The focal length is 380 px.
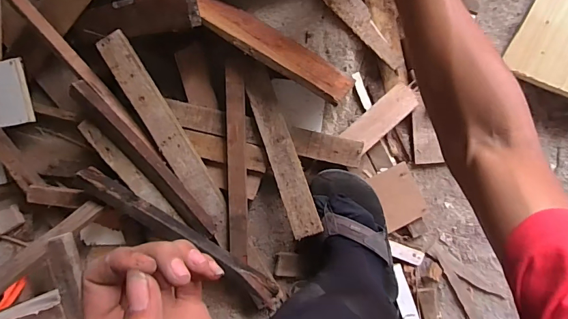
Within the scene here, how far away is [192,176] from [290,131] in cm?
19.2

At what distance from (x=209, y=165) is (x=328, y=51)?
0.302m

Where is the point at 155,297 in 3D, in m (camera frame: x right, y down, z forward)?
(-0.062, 0.067, 0.185)

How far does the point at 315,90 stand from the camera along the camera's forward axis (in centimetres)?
60.3

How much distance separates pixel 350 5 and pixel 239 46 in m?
0.222

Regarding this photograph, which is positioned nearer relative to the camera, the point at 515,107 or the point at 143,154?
the point at 515,107

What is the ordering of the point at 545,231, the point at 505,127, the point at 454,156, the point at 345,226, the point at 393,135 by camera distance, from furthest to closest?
the point at 393,135 → the point at 345,226 → the point at 454,156 → the point at 505,127 → the point at 545,231

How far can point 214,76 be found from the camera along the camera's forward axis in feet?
2.396

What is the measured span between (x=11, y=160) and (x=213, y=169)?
1.273 feet

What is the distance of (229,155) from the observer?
2.182 ft

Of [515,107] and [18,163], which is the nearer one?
[515,107]

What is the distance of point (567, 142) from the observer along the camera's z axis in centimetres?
68.1

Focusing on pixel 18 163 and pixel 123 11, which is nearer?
pixel 123 11

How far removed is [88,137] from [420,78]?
22.70 inches

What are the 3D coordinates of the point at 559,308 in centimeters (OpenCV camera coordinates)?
(16.4, 8.9, 22.8)

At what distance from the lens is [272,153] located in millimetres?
658

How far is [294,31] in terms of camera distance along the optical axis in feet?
2.344

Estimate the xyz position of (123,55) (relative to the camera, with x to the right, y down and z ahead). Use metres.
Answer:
(-0.278, -0.181, 0.665)

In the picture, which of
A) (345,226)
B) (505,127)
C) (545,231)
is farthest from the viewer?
(345,226)

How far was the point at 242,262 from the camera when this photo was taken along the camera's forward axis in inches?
26.53

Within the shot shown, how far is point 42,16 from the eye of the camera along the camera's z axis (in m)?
0.704

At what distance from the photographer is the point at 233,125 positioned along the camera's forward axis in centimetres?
66.1

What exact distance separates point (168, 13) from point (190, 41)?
97mm
